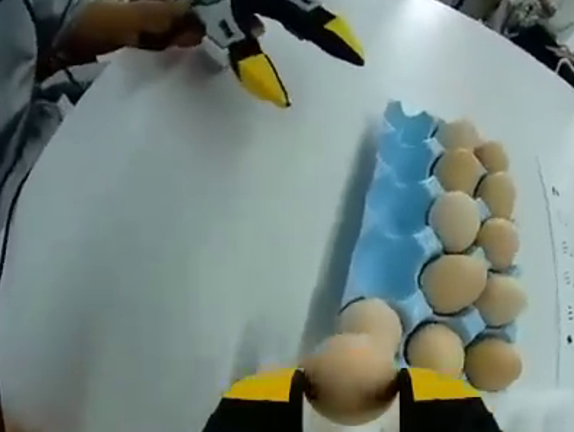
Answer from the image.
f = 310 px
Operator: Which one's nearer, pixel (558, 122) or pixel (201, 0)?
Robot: The nearer one is pixel (201, 0).
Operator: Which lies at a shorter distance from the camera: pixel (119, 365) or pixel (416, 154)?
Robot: I'd say pixel (119, 365).
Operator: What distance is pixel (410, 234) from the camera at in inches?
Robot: I'd say 8.0 inches.
